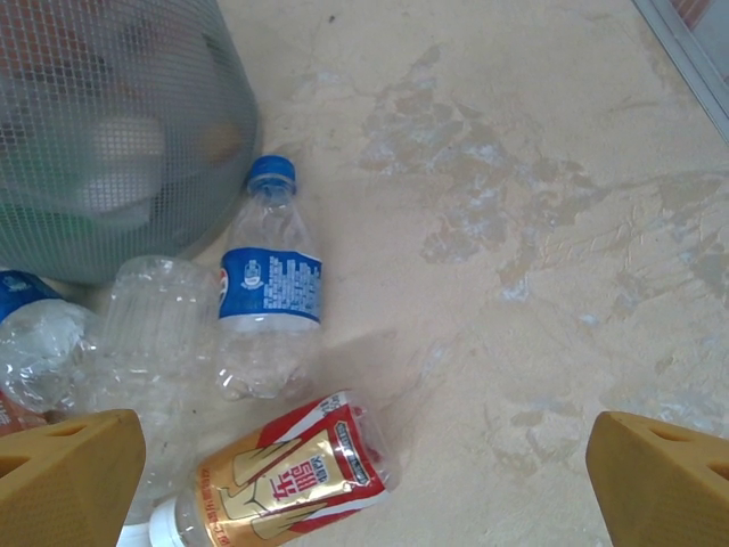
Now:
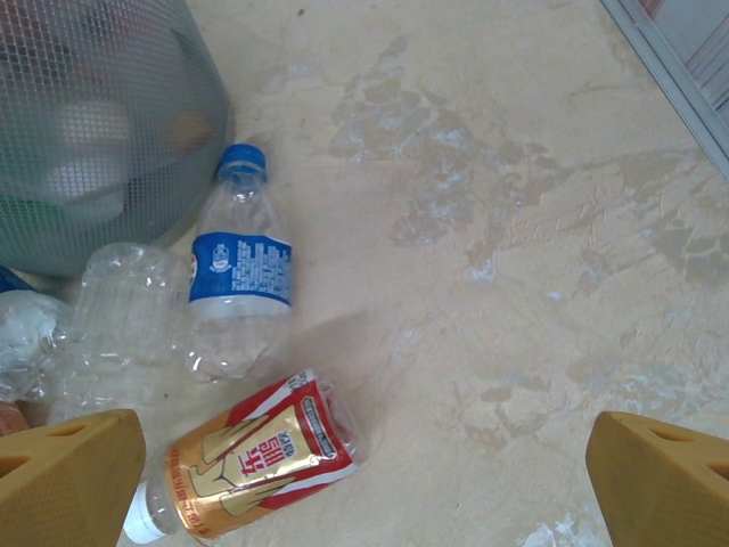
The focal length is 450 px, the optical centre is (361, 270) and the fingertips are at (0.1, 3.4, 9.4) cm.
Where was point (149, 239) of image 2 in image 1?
[176, 249]
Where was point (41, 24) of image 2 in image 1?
[79, 34]
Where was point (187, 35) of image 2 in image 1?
[218, 40]
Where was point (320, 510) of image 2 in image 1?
[346, 530]
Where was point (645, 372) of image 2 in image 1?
[681, 401]
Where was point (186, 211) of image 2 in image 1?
[214, 221]
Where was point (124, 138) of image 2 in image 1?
[156, 151]
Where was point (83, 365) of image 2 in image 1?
[114, 380]
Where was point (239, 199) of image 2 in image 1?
[270, 213]
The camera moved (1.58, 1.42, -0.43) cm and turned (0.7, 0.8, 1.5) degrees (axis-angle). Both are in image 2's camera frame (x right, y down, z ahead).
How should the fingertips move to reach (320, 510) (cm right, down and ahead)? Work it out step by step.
Match in image 1: (346, 530)
Lens distortion: small
Without the rotation = (346, 530) rotated by (-0.7, -0.8, -1.5) degrees = (347, 538)
Parallax in y = 538 - 510 = 28 px
Pixels from centre = 538 - 270 = 268 px
Depth = (focal length * move down - pixels from centre * move ahead) / parallax = (450 * 1.42 - 268 * (-0.43)) / 28 = (639 - (-115.24)) / 28 = 754.24 / 28 = 26.9 cm
Right of the camera = (x - centre x) * depth / focal length = (320 - 361) * 26.9 / 450 = -2.5 cm
Down from the camera = (y - centre y) * depth / focal length = (510 - 270) * 26.9 / 450 = 14.3 cm
From the fingertips = (right, down, depth) - fingertips = (-2.5, 14.3, 26.9) - (0.1, 3.4, 9.4) = (-2.6, 10.9, 17.5) cm
Would the fingertips close on that exact spot? no
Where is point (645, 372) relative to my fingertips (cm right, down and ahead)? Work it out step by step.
Match in image 1: (681, 401)
Lens distortion: small
Without the rotation = (681, 401) rotated by (-0.7, -0.8, -1.5) degrees = (676, 397)
Parallax in x = 676 - 645 = 31 px
Pixels from centre = 676 - 361 = 315 px
Depth = (focal length * move right - pixels from centre * move ahead) / parallax = (450 * 1.58 - 315 * (-0.43)) / 31 = (711 - (-135.45)) / 31 = 846.45 / 31 = 27.3 cm
Right of the camera: about 17.4 cm
Down from the camera: about 6.2 cm
From the fingertips = (right, down, depth) - fingertips = (17.4, 6.2, 27.3) - (0.1, 3.4, 9.4) = (17.3, 2.8, 17.9) cm
Would the fingertips close on that exact spot? no
